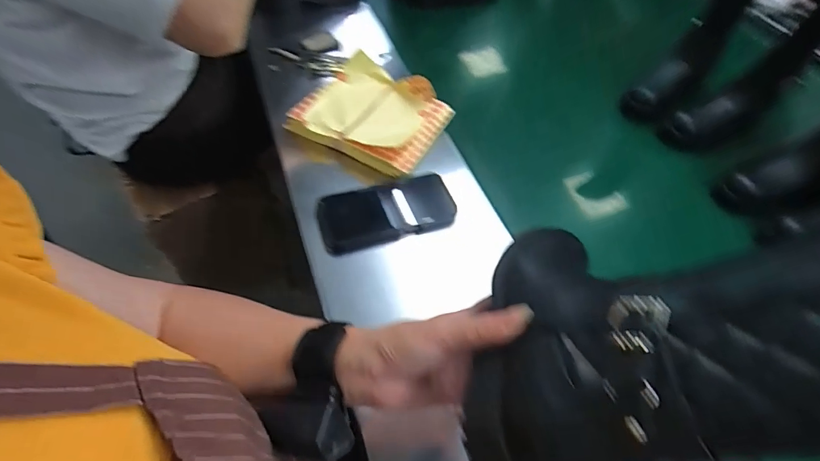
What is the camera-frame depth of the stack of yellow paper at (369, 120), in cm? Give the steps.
Opposite edges: (303, 98), (425, 155)
Actual span across the line of sight ≈ 19.0 cm
Span in the image = √((425 - 303)² + (155 - 98)²) = 135 px
Focal length ≈ 420 px
Depth = focal length × actual span / span in the image = 420 × 19.0 / 135 = 59.1 cm
